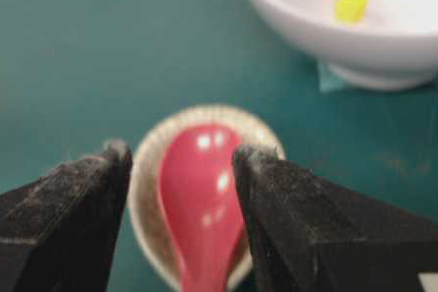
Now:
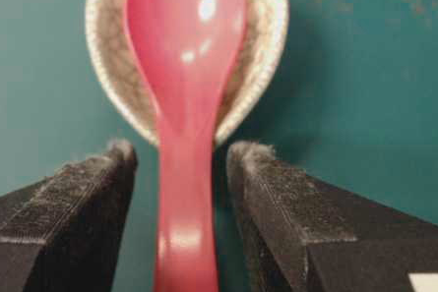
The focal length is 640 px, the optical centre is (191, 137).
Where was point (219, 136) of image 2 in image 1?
[229, 284]
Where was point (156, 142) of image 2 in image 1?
[179, 288]
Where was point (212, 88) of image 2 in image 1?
[223, 244]
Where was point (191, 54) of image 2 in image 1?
[210, 217]
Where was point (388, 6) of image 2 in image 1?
[376, 172]
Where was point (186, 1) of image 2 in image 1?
[207, 173]
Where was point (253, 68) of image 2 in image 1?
hidden
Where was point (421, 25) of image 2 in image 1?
[404, 188]
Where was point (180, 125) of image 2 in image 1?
[196, 274]
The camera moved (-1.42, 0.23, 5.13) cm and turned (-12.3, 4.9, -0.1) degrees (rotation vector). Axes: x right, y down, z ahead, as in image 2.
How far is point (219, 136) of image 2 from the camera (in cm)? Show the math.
In image 1: (229, 284)
Lens distortion: small
Corrected for the turn = (229, 284) rotated by (12.3, -4.9, 0.1) degrees = (174, 144)
Shift in x = 174 - 219 = -45 px
Pixels from centre = 174 - 191 = -17 px
Depth = (focal length * move right - pixels from centre * move ahead) / shift = (640 * (-1.42) - (-17) * 5.13) / (-45) = (-908.8 - (-87.21)) / (-45) = -821.59 / (-45) = 18.3 cm
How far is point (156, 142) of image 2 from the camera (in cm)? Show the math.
In image 1: (179, 288)
Lens distortion: small
Corrected for the turn = (179, 288) rotated by (12.3, -4.9, 0.1) degrees = (125, 148)
Shift in x = 125 - 156 = -31 px
Pixels from centre = 125 - 191 = -66 px
Depth = (focal length * move right - pixels from centre * move ahead) / shift = (640 * (-1.42) - (-66) * 5.13) / (-31) = (-908.8 - (-338.58)) / (-31) = -570.22 / (-31) = 18.4 cm
